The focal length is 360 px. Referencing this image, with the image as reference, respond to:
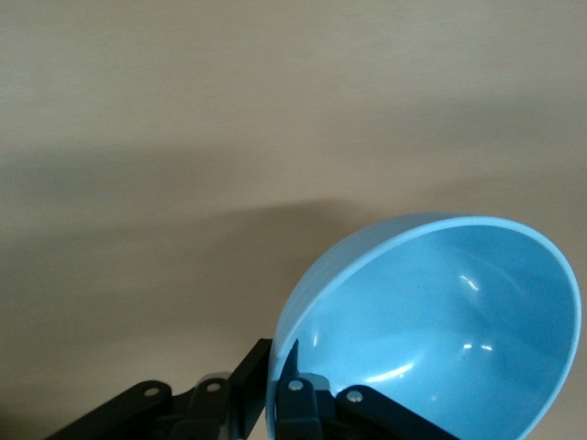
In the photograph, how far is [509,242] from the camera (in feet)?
0.451

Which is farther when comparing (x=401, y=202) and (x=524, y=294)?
(x=401, y=202)

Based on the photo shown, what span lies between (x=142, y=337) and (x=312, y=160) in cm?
16.0

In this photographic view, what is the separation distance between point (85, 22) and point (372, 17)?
14.7 centimetres

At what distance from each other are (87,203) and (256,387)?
5.88 inches

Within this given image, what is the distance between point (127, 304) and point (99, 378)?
6.3cm

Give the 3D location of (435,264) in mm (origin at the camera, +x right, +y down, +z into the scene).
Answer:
(63, 18, 160)

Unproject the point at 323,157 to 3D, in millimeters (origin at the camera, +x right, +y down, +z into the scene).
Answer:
(16, -39, 209)

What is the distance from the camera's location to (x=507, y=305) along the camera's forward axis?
0.509ft

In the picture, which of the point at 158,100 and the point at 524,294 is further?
the point at 158,100

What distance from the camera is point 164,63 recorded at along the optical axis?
186 millimetres

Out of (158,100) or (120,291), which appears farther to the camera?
(120,291)

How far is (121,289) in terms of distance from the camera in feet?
0.729

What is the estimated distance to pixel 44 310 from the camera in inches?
8.79

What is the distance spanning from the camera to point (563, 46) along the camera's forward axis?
201 mm

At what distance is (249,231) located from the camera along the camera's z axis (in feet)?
0.717

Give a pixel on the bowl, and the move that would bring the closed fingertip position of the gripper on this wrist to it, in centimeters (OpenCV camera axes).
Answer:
[440,322], offset (8.0, -1.5, 0.7)

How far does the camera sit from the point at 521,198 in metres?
0.229
